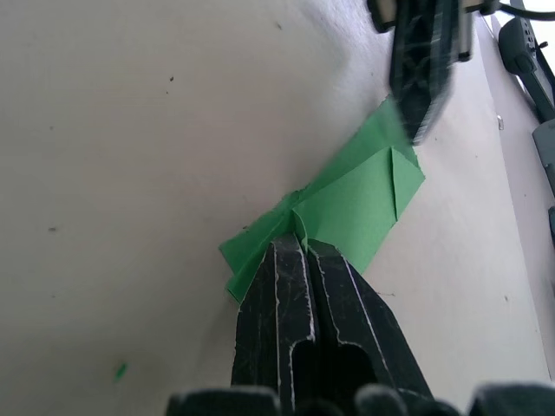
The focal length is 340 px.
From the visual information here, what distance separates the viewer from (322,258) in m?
0.079

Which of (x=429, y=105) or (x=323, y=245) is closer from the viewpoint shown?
(x=323, y=245)

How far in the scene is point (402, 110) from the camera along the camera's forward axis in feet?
0.512

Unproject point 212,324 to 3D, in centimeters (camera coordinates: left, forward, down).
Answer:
(1.8, 9.4, 3.3)

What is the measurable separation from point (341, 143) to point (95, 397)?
0.137 m

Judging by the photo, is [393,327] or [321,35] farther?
[321,35]

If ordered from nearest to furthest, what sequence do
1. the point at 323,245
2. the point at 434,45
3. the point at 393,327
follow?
the point at 393,327 → the point at 323,245 → the point at 434,45

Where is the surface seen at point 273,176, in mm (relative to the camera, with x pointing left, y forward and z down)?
(2, 127, -11)

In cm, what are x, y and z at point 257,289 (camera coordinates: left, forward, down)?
(0.4, 7.1, 1.7)

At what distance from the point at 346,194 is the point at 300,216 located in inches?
1.27

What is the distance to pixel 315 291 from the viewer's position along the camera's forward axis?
0.071 meters

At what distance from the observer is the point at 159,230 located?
0.093m

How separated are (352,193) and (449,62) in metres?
0.072

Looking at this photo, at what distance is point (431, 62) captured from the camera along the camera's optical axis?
14.4 centimetres

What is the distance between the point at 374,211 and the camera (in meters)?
0.145

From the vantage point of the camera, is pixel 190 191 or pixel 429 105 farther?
pixel 429 105

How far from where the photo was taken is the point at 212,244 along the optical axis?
10.1 centimetres

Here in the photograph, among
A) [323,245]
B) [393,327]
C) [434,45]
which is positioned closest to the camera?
[393,327]

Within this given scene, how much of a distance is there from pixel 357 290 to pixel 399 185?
10.5 cm

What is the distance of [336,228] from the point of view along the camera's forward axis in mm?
125

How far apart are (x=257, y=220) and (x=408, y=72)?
0.101 metres

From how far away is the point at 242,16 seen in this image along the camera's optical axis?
0.465 feet

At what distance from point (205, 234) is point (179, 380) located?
1.54 inches
